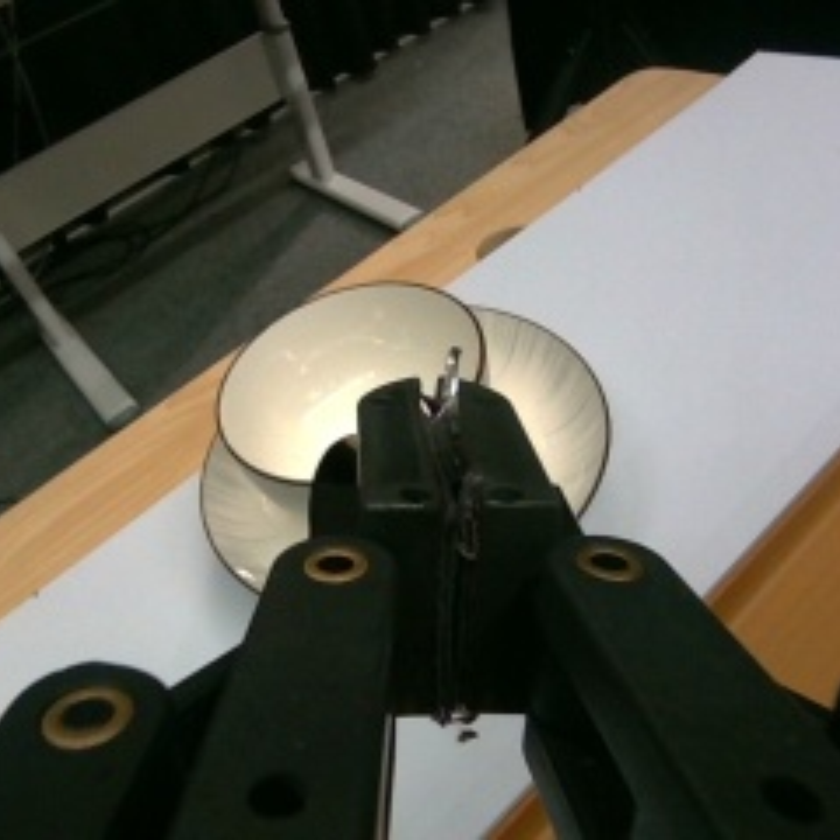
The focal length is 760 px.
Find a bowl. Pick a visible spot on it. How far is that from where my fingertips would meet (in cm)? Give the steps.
Where the fingertips would meet: at (422, 471), depth ~ 11.4 cm
Bowl: at (369, 337), depth ~ 35.4 cm
Forward = object depth - fingertip depth = 35.4 - 11.4 = 24.0 cm
Right of the fingertips ~ -0.4 cm
Down from the fingertips ~ -4.6 cm
Distance = sqrt(forward**2 + right**2 + down**2) = sqrt(24.0**2 + (-0.4)**2 + (-4.6)**2) = 24.4 cm
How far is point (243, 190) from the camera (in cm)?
208.2
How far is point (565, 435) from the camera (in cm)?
33.1
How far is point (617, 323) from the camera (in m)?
0.396
